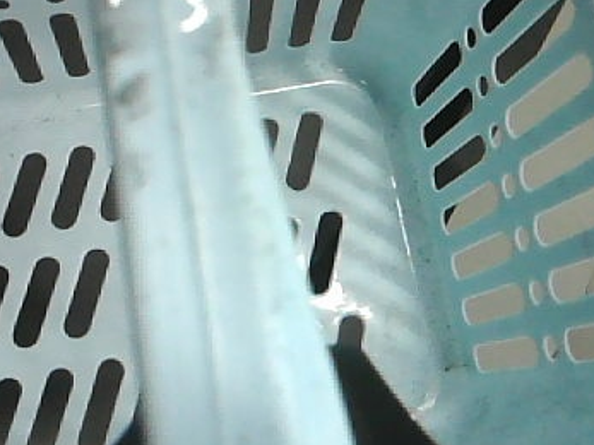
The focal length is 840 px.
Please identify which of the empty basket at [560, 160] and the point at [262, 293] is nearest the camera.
The point at [262, 293] is nearer.

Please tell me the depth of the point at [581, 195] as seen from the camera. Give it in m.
0.234 m.

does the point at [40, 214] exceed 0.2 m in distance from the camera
Yes

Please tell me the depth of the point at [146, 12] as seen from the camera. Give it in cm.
Depth: 8.7 cm.

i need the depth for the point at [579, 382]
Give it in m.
0.235 m from the camera.

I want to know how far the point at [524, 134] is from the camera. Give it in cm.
Somewhere near 26.0 cm.

